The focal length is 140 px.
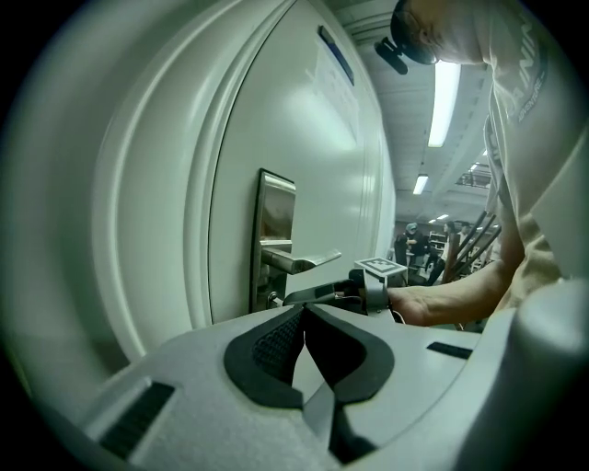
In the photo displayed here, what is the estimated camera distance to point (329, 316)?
0.079m

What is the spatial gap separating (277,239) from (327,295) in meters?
0.109

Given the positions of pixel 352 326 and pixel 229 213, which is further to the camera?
pixel 229 213

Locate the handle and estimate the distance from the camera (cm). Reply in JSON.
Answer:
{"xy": [308, 261], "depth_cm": 18.9}

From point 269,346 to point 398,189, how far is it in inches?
153.85

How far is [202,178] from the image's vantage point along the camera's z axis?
12.3cm

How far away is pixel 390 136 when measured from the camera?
4.774 feet

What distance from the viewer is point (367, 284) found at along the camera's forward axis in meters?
0.157

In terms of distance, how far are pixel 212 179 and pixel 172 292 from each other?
12.5 centimetres

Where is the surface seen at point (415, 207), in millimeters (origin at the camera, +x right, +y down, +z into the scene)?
(3051, -715, 2900)

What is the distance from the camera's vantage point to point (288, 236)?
0.229 metres

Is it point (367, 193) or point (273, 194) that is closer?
point (273, 194)

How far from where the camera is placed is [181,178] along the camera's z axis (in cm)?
10.3

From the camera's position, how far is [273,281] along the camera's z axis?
21.7 centimetres

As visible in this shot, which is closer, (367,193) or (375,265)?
(375,265)

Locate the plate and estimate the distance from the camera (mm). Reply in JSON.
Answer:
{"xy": [273, 234], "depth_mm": 205}

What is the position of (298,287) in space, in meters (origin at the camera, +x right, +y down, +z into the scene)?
(0.004, 0.117, 0.298)

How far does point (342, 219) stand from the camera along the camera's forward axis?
0.426 metres

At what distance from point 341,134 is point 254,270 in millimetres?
438
